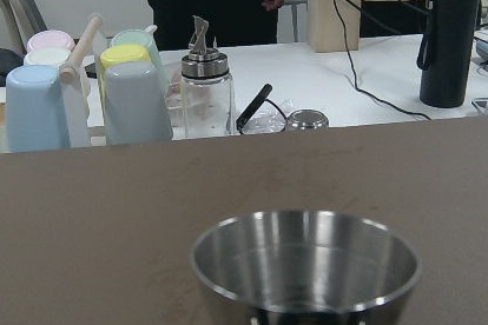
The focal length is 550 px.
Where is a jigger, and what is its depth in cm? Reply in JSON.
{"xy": [328, 318], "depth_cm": 17.1}
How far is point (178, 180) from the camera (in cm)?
47.7
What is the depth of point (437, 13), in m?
0.822
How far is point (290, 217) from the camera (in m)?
0.236
